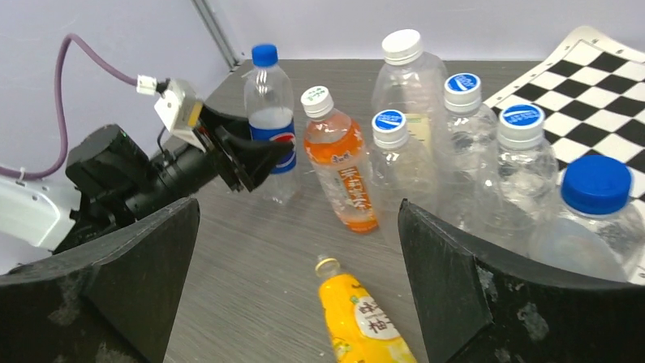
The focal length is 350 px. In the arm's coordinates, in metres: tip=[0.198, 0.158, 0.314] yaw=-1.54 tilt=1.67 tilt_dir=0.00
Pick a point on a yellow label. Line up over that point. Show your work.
Yellow label: at (366, 339)
Going straight down, the gripper lands: below the picture
Gap right in the picture ≈ -0.026 m
Gap up in the picture ≈ 0.034 m
Picture right, in the arm's axes = (cos(yaw), sin(yaw)) = (cos(-1.54), sin(-1.54)) = (0.031, -1.000)
Picture up, in the arm's axes = (-sin(yaw), cos(yaw)) = (1.000, 0.031)
Move = gap right × picture right + gap up × picture up = -0.026 × (0.031, -1.000) + 0.034 × (1.000, 0.031) = (0.033, 0.027) m
Goal = tip + move = (0.198, 0.158) + (0.033, 0.027) = (0.231, 0.185) m
Distance to move = √(0.033² + 0.027²) = 0.043 m
Lined up already (within 0.02 m)? 0.043 ≥ 0.02, so no
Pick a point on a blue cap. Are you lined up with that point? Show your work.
Blue cap: at (264, 54)
Going straight down, the gripper lands: below the picture
Gap right in the picture ≈ -0.064 m
Gap up in the picture ≈ 0.279 m
Picture right, in the arm's axes = (cos(yaw), sin(yaw)) = (cos(-1.54), sin(-1.54)) = (0.031, -1.000)
Picture up, in the arm's axes = (-sin(yaw), cos(yaw)) = (1.000, 0.031)
Move = gap right × picture right + gap up × picture up = -0.064 × (0.031, -1.000) + 0.279 × (1.000, 0.031) = (0.277, 0.073) m
Goal = tip + move = (0.198, 0.158) + (0.277, 0.073) = (0.475, 0.231) m
Distance to move = √(0.277² + 0.073²) = 0.286 m
Lined up (within 0.02 m)? 0.286 ≥ 0.02, so no
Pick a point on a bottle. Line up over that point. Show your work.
Bottle: at (333, 137)
Going straight down, the gripper lands: below the picture
Gap right in the picture ≈ -0.011 m
Gap up in the picture ≈ 0.190 m
Picture right, in the arm's axes = (cos(yaw), sin(yaw)) = (cos(-1.54), sin(-1.54)) = (0.031, -1.000)
Picture up, in the arm's axes = (-sin(yaw), cos(yaw)) = (1.000, 0.031)
Move = gap right × picture right + gap up × picture up = -0.011 × (0.031, -1.000) + 0.190 × (1.000, 0.031) = (0.190, 0.017) m
Goal = tip + move = (0.198, 0.158) + (0.190, 0.017) = (0.388, 0.175) m
Distance to move = √(0.190² + 0.017²) = 0.191 m
Lined up already (within 0.02 m)? 0.191 ≥ 0.02, so no
